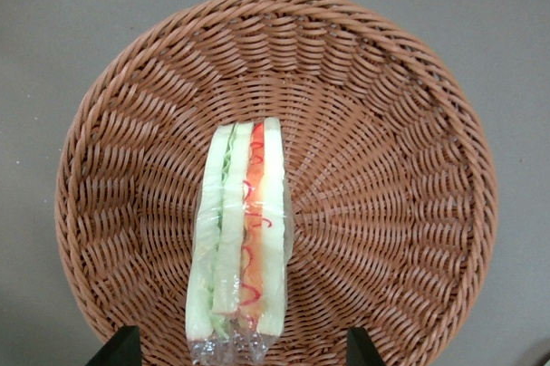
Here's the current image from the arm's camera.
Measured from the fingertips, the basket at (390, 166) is 17.0 cm away.
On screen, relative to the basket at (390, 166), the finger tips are lower.
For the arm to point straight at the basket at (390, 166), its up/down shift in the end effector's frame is 7.5 cm up.
